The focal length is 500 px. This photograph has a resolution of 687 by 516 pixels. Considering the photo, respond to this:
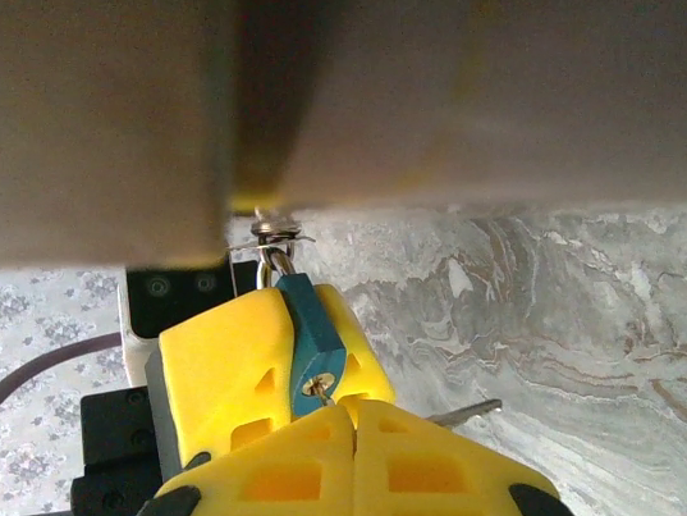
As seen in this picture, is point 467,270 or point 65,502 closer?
point 467,270

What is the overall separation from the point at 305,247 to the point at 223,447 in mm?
517

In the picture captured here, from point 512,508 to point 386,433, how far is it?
0.025 m

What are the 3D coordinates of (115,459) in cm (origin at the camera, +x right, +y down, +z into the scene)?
(-7.0, 6.1, 15.5)

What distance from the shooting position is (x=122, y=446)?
157 mm

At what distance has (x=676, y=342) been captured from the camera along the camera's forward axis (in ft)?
0.393

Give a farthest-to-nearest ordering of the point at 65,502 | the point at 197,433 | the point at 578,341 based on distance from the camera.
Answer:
the point at 65,502 > the point at 578,341 > the point at 197,433

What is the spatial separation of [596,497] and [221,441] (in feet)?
0.421

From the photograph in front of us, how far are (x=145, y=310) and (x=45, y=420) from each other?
664 mm

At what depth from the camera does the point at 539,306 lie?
17.2 centimetres

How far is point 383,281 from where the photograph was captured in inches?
13.44

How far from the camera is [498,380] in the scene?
0.214 meters

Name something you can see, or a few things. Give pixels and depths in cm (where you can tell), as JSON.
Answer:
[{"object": "padlock", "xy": [314, 341], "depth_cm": 11.0}, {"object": "key", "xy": [470, 411]}]

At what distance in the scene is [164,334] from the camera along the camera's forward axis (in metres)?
0.128

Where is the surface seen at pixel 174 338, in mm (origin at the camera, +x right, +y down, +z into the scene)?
(-42, 20, 125)

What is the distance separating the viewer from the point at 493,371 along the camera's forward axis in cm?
21.6

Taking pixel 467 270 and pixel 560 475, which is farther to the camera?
pixel 467 270

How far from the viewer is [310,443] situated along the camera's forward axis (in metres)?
0.077
